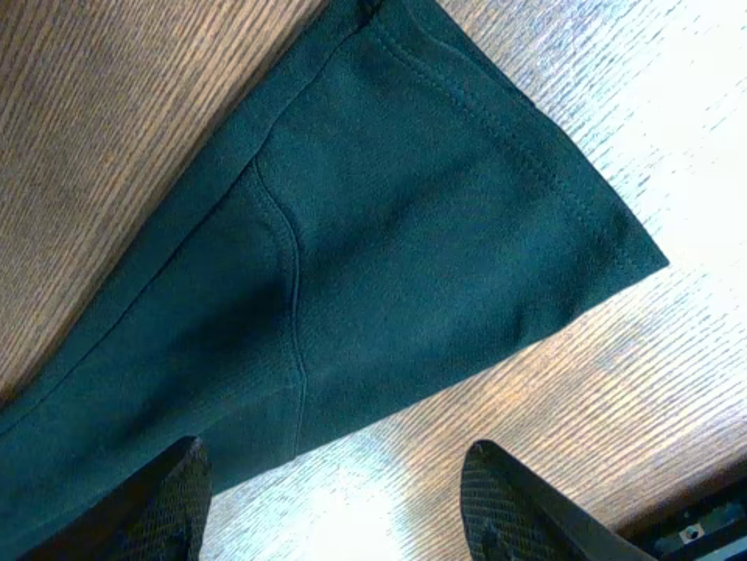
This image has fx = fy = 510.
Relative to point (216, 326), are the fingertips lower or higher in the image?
The fingertips are lower in the image.

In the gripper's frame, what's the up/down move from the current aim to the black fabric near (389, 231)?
Shift 1.5 cm up to line up.

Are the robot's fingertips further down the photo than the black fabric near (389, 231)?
Yes.

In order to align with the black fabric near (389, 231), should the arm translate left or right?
Right, I think.

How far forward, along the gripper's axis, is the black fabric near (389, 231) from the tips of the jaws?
8.9 cm ahead.

